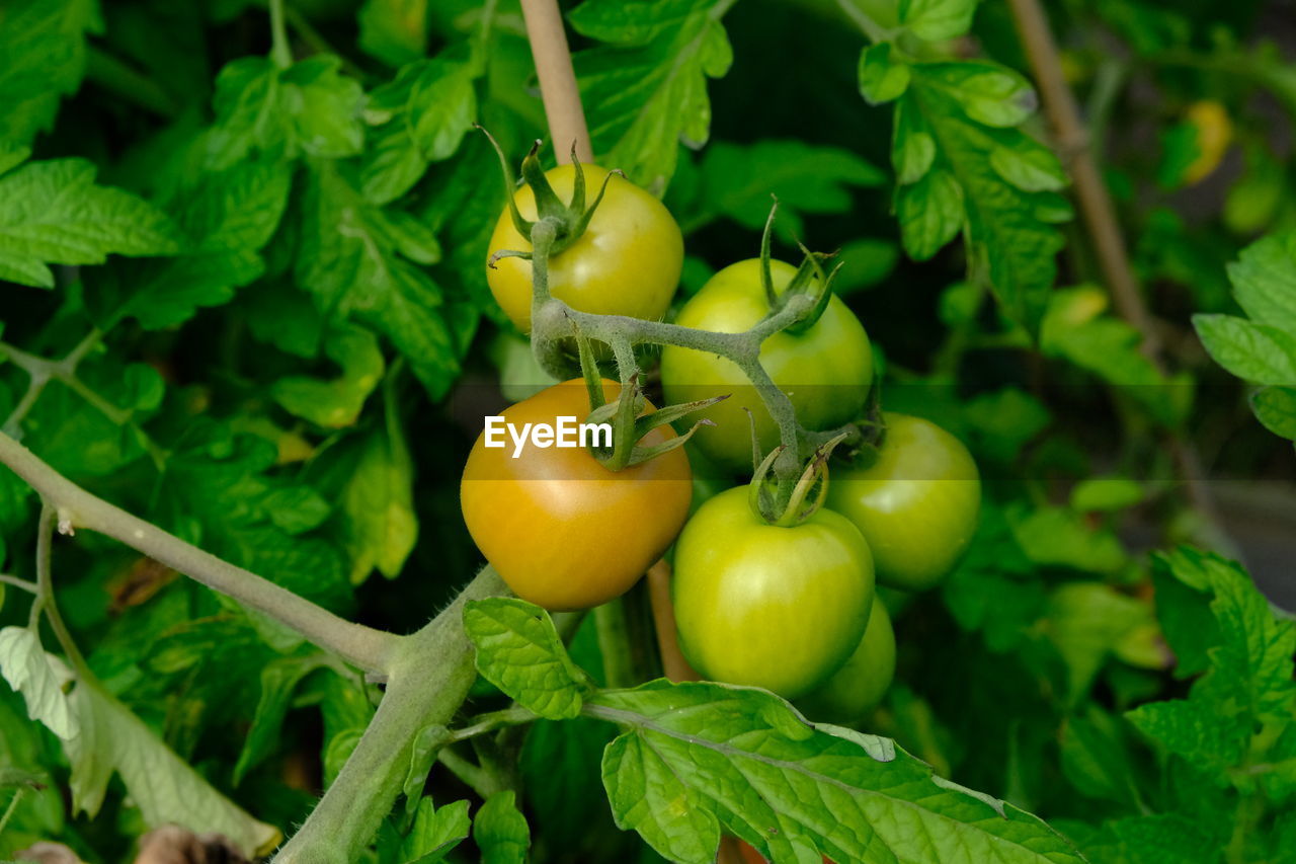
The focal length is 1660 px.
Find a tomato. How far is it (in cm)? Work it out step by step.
Position in the image: (572, 507)
Edges: (461, 492), (683, 523)
Size in the image = sqrt((683 - 461)**2 + (523 - 492)**2) = 224 px
True size ~ 5.7 cm
Distance from the camera = focal length * true size / size in the image = 1660 * 5.7 / 224 = 42.2 cm
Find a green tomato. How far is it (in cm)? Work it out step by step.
Position in the image: (786, 357)
Edges: (661, 365), (871, 365)
Size in the image = 871 - 661 = 210 px
True size ~ 5.6 cm
Distance from the camera = focal length * true size / size in the image = 1660 * 5.6 / 210 = 44.3 cm
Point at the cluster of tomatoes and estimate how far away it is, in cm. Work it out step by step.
Position in the image: (722, 540)
Edges: (493, 252), (893, 645)
Size in the image = sqrt((893 - 493)**2 + (645 - 252)**2) = 561 px
True size ~ 14.5 cm
Distance from the camera = focal length * true size / size in the image = 1660 * 14.5 / 561 = 42.9 cm
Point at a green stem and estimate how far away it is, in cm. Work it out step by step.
Position in the image: (50, 592)
Edges: (42, 504), (78, 676)
Size in the image = sqrt((78 - 42)**2 + (676 - 504)**2) = 176 px
True size ~ 4.9 cm
Distance from the camera = focal length * true size / size in the image = 1660 * 4.9 / 176 = 46.2 cm
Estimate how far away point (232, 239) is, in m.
0.543
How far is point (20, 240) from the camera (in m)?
0.495
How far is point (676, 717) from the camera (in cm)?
42.7
